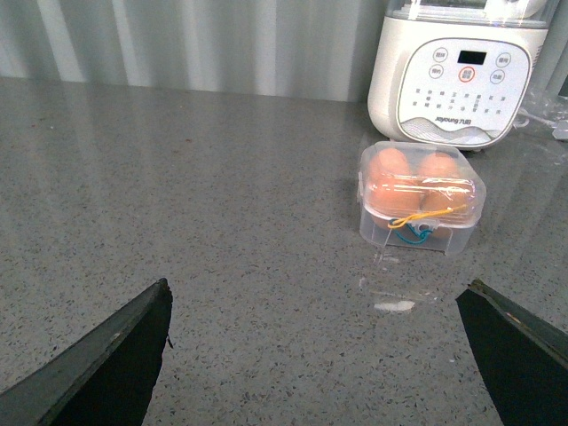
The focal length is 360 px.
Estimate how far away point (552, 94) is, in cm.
61.2
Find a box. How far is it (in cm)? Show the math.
Pixel: (421, 197)
Edges: (358, 189), (483, 204)
Span in the image = sqrt((483 - 358)^2 + (204 - 189)^2) = 126 px
Actual span ≈ 10.4 cm
Distance from the camera = focal length * actual span / span in the image = 360 * 10.4 / 126 = 29.7 cm
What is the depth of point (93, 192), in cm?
38.0
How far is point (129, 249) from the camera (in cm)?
30.1
